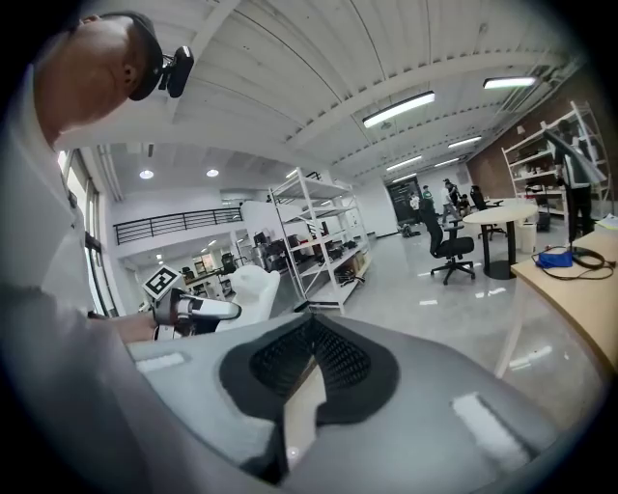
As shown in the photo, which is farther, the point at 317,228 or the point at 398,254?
the point at 398,254

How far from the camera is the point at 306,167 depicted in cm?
287.6

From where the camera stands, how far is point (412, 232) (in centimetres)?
425.9

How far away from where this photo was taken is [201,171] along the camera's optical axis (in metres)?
4.90

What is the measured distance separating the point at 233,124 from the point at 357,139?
2435mm

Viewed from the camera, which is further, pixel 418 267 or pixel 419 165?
pixel 419 165

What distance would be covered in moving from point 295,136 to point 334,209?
138.2 centimetres

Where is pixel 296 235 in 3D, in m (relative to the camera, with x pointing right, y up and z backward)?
(-0.630, 0.376, -5.213)

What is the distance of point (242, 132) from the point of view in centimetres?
155.1

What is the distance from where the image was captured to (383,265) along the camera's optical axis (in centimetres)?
288.9

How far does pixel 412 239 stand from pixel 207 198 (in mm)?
8292

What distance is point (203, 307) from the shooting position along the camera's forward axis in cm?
18.4

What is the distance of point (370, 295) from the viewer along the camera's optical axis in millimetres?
1958

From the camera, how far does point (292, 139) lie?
83.23 inches

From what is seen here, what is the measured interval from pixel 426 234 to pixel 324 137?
411.4cm

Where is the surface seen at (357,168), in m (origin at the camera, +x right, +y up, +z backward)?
(1.384, 2.506, -4.281)

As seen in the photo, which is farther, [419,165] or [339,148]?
[419,165]

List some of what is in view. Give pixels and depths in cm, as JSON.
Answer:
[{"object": "soap dish", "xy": [254, 288], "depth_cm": 21.9}]
